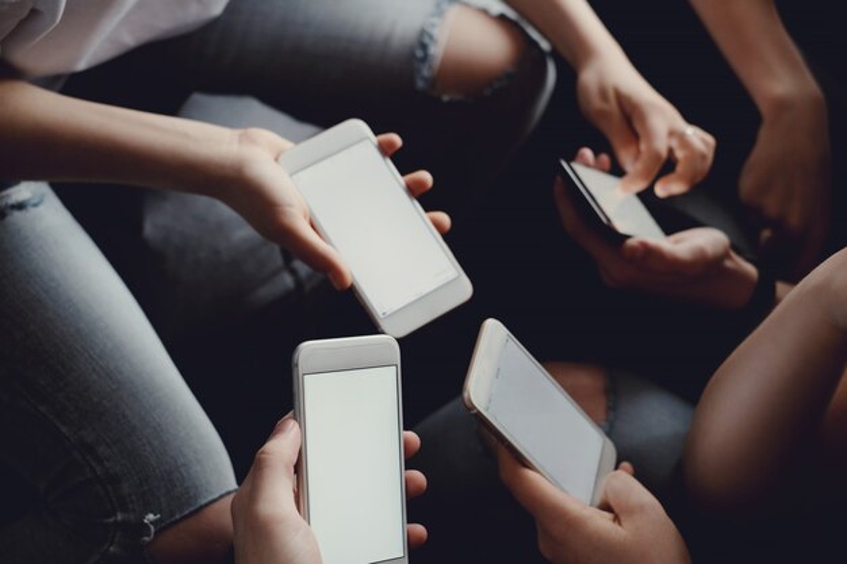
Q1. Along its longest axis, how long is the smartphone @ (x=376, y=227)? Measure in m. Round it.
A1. about 0.13 metres

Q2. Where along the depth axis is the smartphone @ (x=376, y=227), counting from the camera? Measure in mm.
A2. about 712 millimetres

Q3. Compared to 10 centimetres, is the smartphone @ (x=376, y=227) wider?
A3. no

